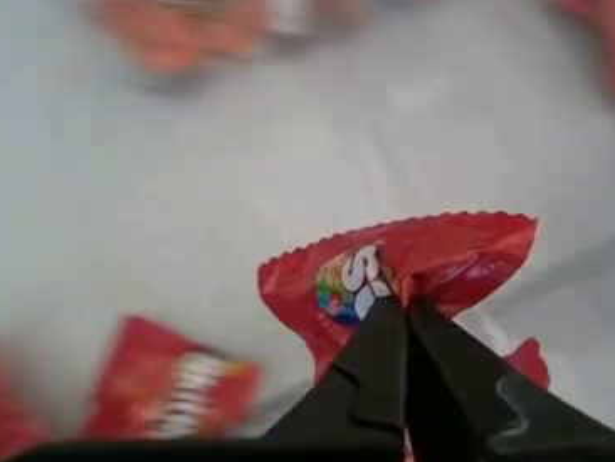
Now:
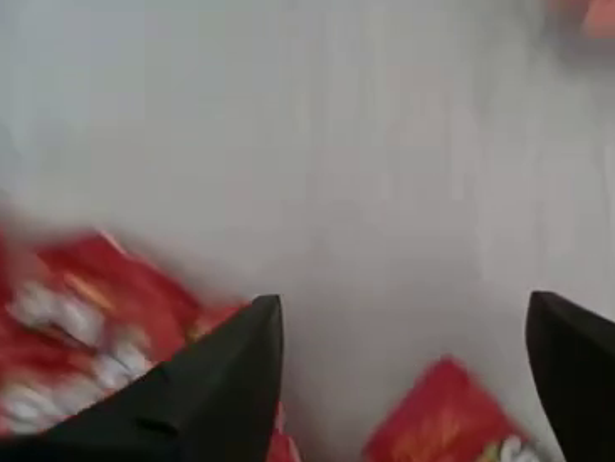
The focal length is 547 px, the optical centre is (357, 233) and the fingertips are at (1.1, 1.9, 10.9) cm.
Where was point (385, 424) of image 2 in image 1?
[98, 378]
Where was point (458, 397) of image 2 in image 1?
[150, 340]
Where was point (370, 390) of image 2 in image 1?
[85, 362]
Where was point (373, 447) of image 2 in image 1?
[93, 396]
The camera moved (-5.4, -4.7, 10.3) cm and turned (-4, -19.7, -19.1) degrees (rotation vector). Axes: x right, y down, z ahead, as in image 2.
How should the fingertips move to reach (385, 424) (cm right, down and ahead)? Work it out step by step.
In image 1: (98, 378)
Lens distortion: small
Without the rotation = (98, 378) rotated by (4, 19.7, 19.1) degrees = (279, 273)
Disparity in y = 273 - 424 = -151 px
Pixels from centre = 273 - 233 = 40 px
Depth = (focal length * move down - pixels from centre * move ahead) / disparity = (547 * (-4.7) - 40 * 10.3) / (-151) = (-2570.9 - 412) / (-151) = -2982.9 / (-151) = 19.8 cm
Right of the camera = (x - centre x) * depth / focal length = (385 - 357) * 19.8 / 547 = 1.0 cm
Down from the camera = (y - centre y) * depth / focal length = (424 - 233) * 19.8 / 547 = 6.9 cm
From the fingertips = (right, down, depth) - fingertips = (1.0, 6.9, 19.8) - (1.1, 1.9, 10.9) = (-0.1, 5.0, 8.9) cm
If I closed now, would that point be between the fingertips? no
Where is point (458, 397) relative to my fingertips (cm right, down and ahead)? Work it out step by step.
In image 1: (150, 340)
Lens distortion: small
Without the rotation = (150, 340) rotated by (4, 19.7, 19.1) degrees = (330, 257)
Disparity in y = 257 - 397 = -140 px
Pixels from centre = 257 - 233 = 24 px
Depth = (focal length * move down - pixels from centre * move ahead) / disparity = (547 * (-4.7) - 24 * 10.3) / (-140) = (-2570.9 - 247.2) / (-140) = -2818.1 / (-140) = 20.1 cm
Right of the camera = (x - centre x) * depth / focal length = (458 - 357) * 20.1 / 547 = 3.7 cm
Down from the camera = (y - centre y) * depth / focal length = (397 - 233) * 20.1 / 547 = 6.0 cm
From the fingertips = (right, down, depth) - fingertips = (3.7, 6.0, 20.1) - (1.1, 1.9, 10.9) = (2.6, 4.1, 9.2) cm
If I closed now, would that point be between the fingertips? no
